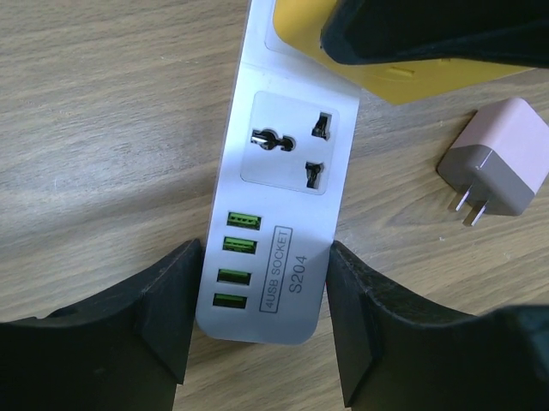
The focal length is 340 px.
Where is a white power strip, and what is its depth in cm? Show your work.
Pixel: (290, 130)
Edge pixels: (220, 164), (342, 187)
Apparent size = sqrt((342 - 220)^2 + (187 - 164)^2) = 124 px
True size: about 4.8 cm
Distance = focal length * true size / apparent size = 340 * 4.8 / 124 = 13.2 cm
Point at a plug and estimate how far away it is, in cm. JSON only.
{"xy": [496, 163], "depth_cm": 15.3}
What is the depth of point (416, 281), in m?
0.179
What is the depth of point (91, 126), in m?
0.139
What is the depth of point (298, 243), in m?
0.130
